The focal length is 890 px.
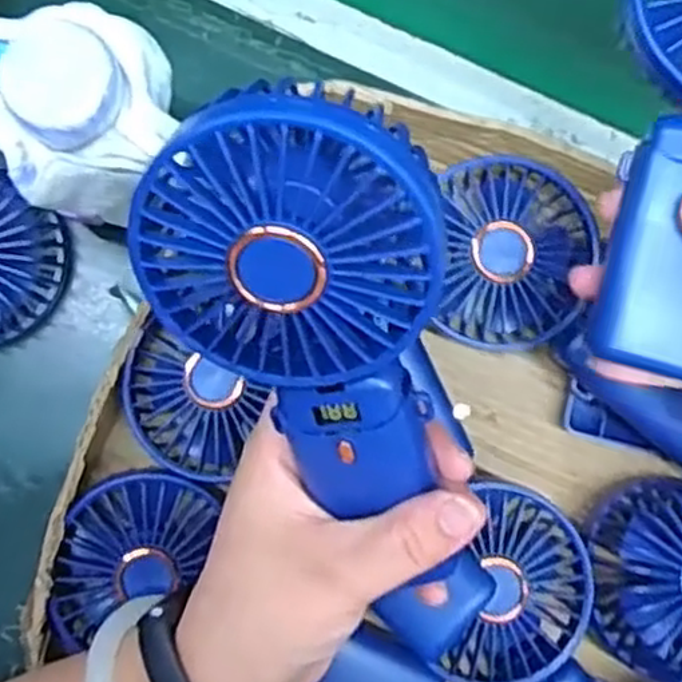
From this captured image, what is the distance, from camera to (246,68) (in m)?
0.45

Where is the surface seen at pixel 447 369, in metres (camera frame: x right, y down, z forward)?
(0.052, 0.013, 0.458)

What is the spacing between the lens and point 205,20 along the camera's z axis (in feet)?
1.47

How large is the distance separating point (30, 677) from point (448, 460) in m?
0.20

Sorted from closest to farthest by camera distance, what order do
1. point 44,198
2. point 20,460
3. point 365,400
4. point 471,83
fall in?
point 365,400 < point 44,198 < point 20,460 < point 471,83

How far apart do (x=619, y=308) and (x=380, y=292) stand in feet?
0.43

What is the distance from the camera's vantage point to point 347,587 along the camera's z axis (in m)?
0.29

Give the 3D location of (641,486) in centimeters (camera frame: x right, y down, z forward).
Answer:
(14.1, 6.7, 45.8)

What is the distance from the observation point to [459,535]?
11.62 inches

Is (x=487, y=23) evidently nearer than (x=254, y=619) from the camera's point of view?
No

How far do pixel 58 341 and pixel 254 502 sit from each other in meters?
0.19

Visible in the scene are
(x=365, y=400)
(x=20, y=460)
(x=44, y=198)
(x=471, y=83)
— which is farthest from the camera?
(x=471, y=83)

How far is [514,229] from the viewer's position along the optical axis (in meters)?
0.41

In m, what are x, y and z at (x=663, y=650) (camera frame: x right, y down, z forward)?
(0.135, 0.130, 0.418)

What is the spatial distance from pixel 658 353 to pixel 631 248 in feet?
0.13

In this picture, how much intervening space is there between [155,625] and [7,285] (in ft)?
0.56

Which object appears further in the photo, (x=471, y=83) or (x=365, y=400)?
(x=471, y=83)

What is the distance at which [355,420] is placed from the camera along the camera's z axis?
0.946 ft

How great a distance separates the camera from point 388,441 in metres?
0.29

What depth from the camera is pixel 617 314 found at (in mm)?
344

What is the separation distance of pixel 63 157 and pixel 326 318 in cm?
13.1

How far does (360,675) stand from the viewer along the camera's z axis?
0.42m

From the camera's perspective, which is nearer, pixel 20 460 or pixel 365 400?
pixel 365 400
